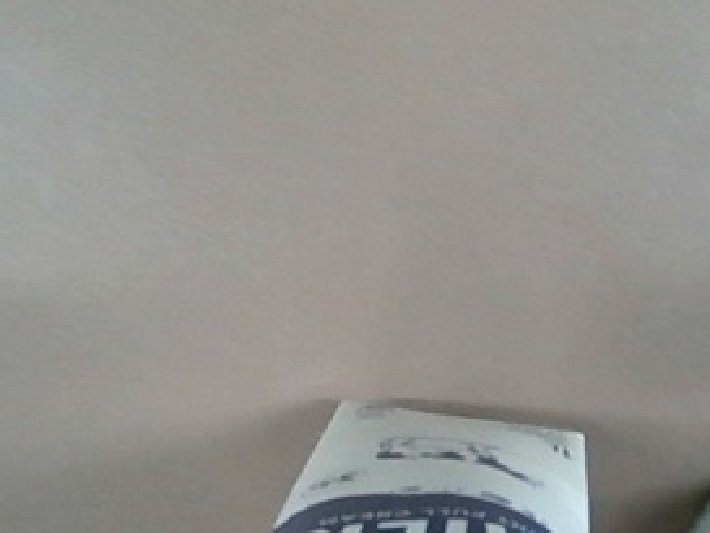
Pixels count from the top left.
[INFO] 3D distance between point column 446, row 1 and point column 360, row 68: 33 mm
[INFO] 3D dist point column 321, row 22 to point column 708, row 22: 118 mm
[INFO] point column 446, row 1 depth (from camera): 317 mm
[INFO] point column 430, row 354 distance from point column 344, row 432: 60 mm
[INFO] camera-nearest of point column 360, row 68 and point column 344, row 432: point column 344, row 432
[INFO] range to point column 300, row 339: 325 mm
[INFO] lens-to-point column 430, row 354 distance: 322 mm
